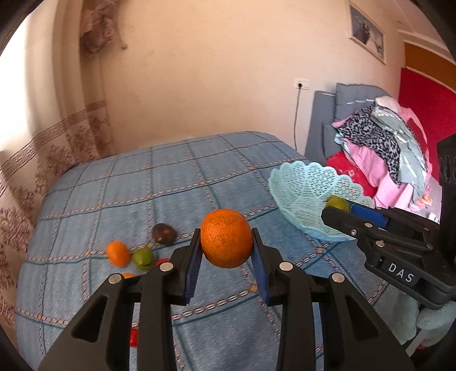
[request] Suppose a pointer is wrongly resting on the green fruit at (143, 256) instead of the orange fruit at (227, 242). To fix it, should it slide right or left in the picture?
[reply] right
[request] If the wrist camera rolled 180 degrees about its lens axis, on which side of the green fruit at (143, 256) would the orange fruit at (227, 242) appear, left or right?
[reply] left
